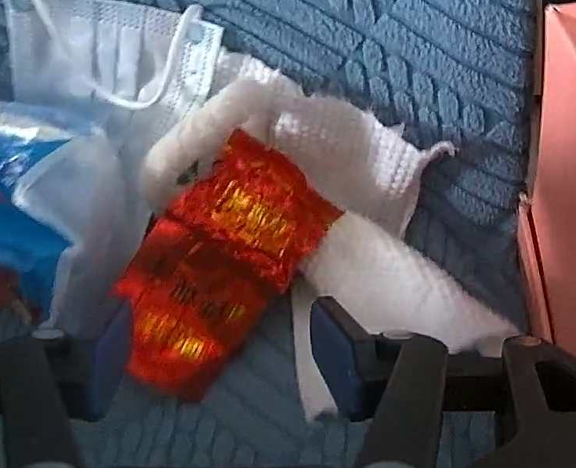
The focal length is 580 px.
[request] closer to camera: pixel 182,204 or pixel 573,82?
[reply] pixel 573,82
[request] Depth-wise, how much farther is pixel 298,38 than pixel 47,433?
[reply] roughly 13.1 centimeters
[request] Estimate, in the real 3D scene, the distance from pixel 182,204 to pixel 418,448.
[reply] roughly 15.7 centimeters
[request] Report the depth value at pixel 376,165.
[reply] roughly 21.1 centimeters
